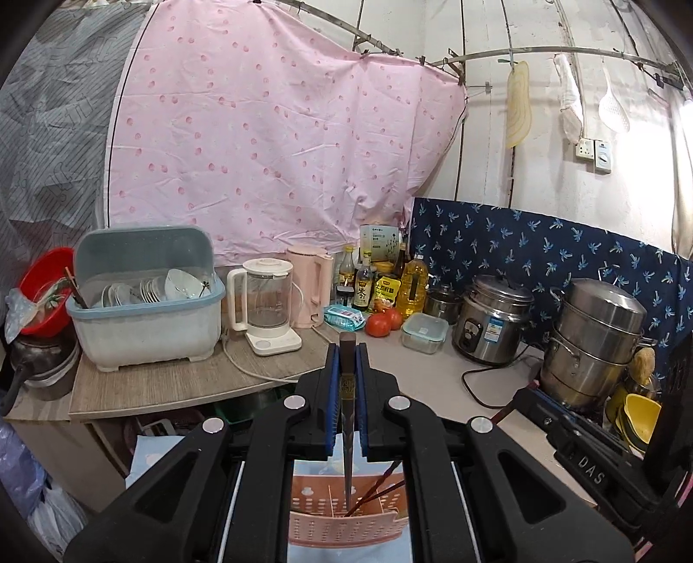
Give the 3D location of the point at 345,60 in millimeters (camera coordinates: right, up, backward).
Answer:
(-6, 901, -812)

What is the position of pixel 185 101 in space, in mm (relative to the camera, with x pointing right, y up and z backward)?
(-462, 513, -525)

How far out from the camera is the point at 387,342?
2.866ft

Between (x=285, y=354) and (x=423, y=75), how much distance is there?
4.160ft

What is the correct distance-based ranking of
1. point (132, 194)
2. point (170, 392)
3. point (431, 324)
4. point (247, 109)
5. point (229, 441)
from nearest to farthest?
1. point (229, 441)
2. point (170, 392)
3. point (132, 194)
4. point (247, 109)
5. point (431, 324)

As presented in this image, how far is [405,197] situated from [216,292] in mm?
972

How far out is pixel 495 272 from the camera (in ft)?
3.222

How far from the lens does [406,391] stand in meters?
0.633

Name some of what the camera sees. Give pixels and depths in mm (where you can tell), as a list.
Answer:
- perforated pink plastic utensil basket [347,522]
- red plastic basin [41,286]
- stacked steel steamer pots [596,342]
- clear lidded food box [423,332]
- steel rice cooker [492,323]: 725 mm
- pink electric kettle [309,286]: 799 mm

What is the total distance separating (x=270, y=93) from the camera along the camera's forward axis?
2.207 ft

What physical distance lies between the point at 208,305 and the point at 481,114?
136.8 cm

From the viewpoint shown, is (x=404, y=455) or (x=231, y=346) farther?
(x=231, y=346)

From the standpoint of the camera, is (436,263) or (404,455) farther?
(436,263)

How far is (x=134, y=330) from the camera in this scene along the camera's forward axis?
0.427 meters

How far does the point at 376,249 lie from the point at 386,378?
114.2cm

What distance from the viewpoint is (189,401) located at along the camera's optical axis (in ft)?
1.456

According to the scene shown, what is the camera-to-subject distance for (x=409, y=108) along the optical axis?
0.965m

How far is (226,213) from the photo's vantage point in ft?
2.440
